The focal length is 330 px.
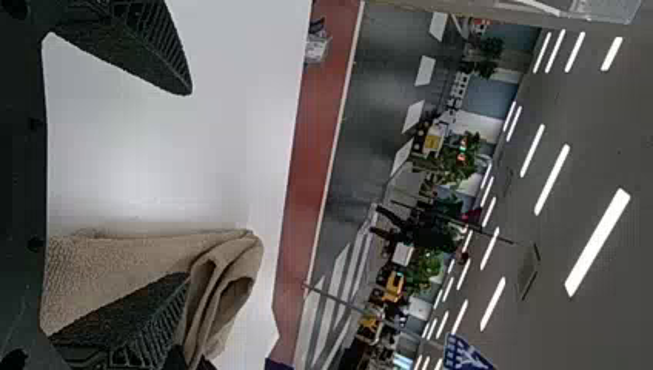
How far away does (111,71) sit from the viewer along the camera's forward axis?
244 millimetres

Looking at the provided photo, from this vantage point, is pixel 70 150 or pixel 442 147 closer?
pixel 70 150

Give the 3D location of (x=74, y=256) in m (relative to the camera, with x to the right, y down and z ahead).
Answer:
(-0.185, 0.054, 0.243)

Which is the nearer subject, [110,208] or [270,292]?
[110,208]

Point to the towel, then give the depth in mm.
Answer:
(100, 265), 263 mm

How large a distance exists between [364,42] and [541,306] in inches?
153.11

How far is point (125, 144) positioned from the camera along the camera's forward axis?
0.894ft

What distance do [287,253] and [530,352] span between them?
3.367 meters

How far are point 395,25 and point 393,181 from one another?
3.461 metres

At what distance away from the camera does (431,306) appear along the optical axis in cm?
997.9

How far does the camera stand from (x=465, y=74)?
1049.7cm

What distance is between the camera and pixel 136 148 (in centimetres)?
28.3

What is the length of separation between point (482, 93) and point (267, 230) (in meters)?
11.401

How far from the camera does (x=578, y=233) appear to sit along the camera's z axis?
3.906 m

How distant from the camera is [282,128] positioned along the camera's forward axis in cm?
49.2

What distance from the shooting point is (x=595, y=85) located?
502.9 cm

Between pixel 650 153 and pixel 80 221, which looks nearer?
pixel 80 221

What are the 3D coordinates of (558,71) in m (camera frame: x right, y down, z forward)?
(5.236, -2.530, 7.467)
